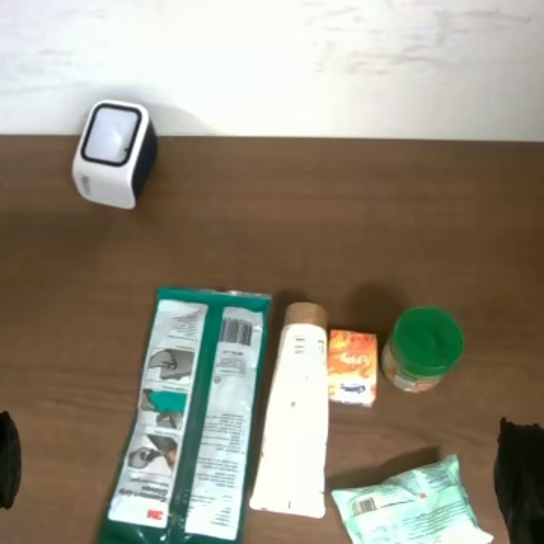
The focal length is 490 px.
How long is the green container at (425, 342) please? Reply in plain English.

The span of the green container at (425, 342) along its longest direction is 3.6 in.

Not the length, the width: how wide is the green container at (425, 342)? Reply in plain English.

Edge to edge, the green container at (425, 342) spans 2.4 in.

